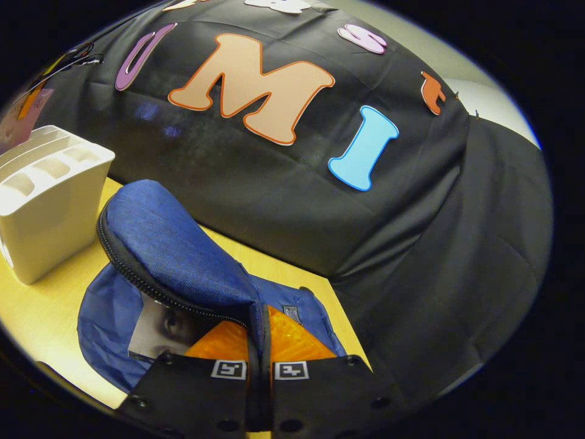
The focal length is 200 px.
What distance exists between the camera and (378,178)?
587mm

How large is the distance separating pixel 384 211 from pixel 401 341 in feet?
2.07

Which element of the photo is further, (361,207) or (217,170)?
(361,207)

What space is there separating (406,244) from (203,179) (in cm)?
81.1

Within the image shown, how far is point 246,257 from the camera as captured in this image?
0.53 metres

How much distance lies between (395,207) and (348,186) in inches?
8.87

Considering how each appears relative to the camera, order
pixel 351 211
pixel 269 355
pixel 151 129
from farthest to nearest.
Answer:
pixel 351 211 > pixel 151 129 > pixel 269 355

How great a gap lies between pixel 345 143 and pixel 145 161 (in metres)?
0.58

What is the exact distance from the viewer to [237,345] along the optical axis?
0.251 feet

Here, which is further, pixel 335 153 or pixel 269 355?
pixel 335 153

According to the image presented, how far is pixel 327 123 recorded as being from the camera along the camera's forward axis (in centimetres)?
47.7

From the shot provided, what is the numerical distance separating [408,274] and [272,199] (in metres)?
0.68

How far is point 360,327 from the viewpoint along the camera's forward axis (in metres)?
0.77

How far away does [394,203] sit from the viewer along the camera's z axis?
2.100 feet

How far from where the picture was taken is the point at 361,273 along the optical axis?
2.465ft

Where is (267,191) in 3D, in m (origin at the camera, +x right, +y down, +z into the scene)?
(-0.067, -0.089, 0.531)

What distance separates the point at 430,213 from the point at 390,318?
537 millimetres

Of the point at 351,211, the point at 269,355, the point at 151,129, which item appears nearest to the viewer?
the point at 269,355

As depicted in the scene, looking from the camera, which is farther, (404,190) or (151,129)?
(404,190)

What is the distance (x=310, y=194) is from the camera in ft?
1.85

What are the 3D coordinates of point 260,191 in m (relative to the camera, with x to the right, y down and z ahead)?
(-0.086, -0.087, 0.526)

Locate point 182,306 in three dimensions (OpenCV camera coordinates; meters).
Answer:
(-0.058, 0.054, 0.085)

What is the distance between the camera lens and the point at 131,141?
0.39 metres
